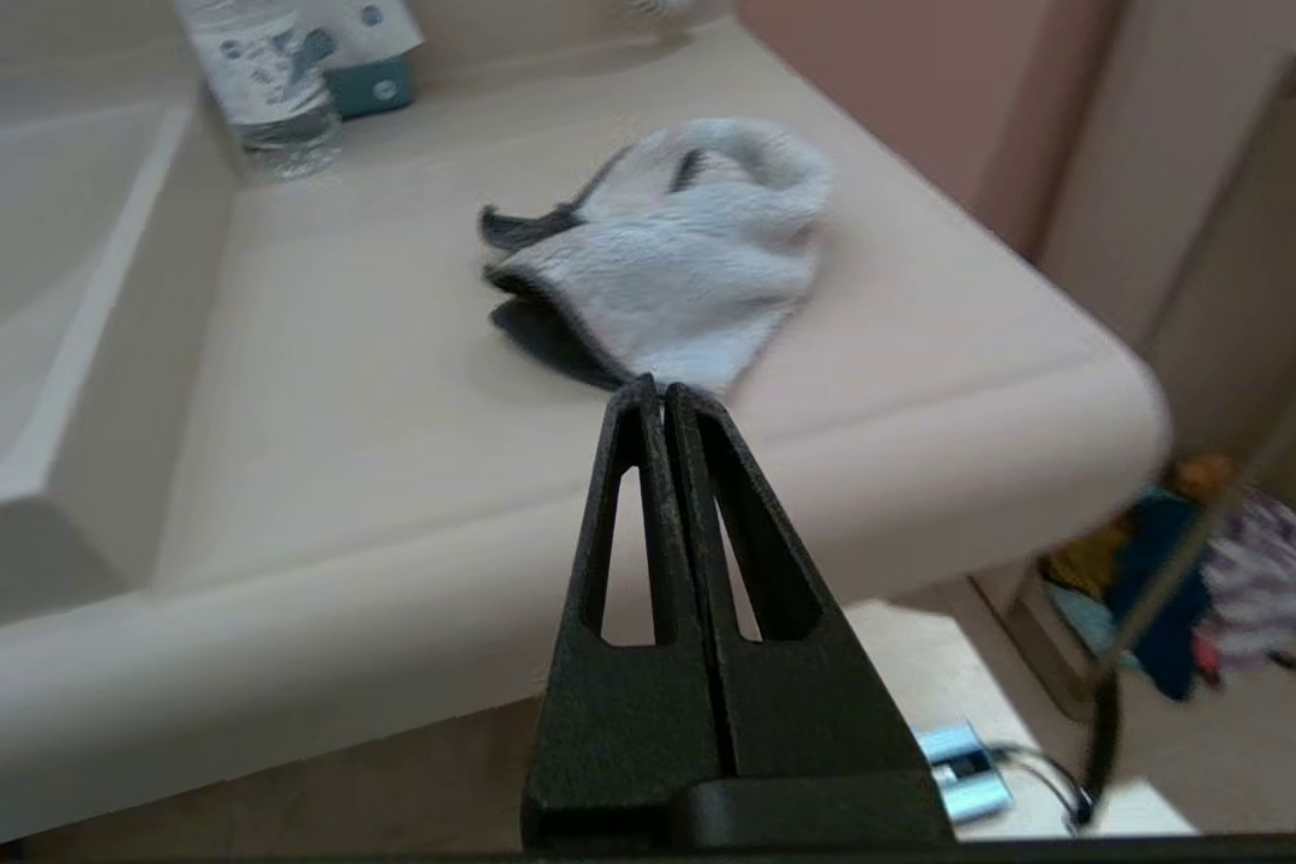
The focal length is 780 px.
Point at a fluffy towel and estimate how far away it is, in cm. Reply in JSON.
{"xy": [660, 271], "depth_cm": 29.6}
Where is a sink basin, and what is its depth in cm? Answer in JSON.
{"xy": [30, 253], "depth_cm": 47.5}
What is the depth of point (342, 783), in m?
0.991
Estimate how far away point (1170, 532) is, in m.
0.956
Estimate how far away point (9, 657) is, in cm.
24.9
